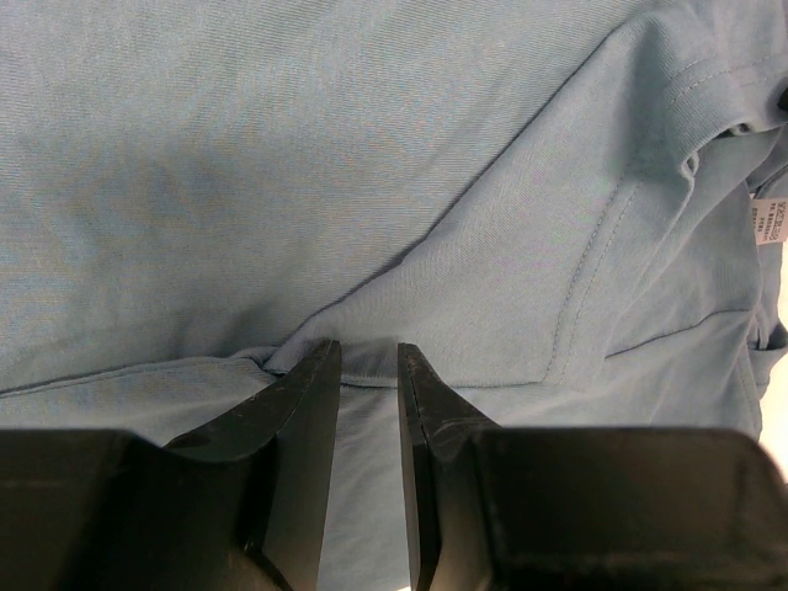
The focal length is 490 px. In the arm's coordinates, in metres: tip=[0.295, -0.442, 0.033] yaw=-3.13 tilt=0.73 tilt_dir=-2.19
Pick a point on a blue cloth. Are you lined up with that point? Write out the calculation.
Blue cloth: at (505, 187)
Where the gripper would land if lowered straight down: (357, 345)
Offset right in the picture: about 0.052 m
Offset up in the picture: about 0.048 m
Picture right, in the arm's axes = (cos(yaw), sin(yaw)) = (cos(-3.13), sin(-3.13)) = (-1.000, -0.012)
Picture up, in the arm's axes = (-sin(yaw), cos(yaw)) = (0.012, -1.000)
Move = offset right * picture right + offset up * picture up = 0.052 * (-1.000, -0.012) + 0.048 * (0.012, -1.000) = (-0.051, -0.049) m
New position = tip + move = (0.295, -0.442) + (-0.051, -0.049) = (0.244, -0.491) m
Distance to move = sqrt((-0.051)^2 + (-0.049)^2) = 0.071 m
Lined up (within 0.02 m)? 0.071 >= 0.02, so no
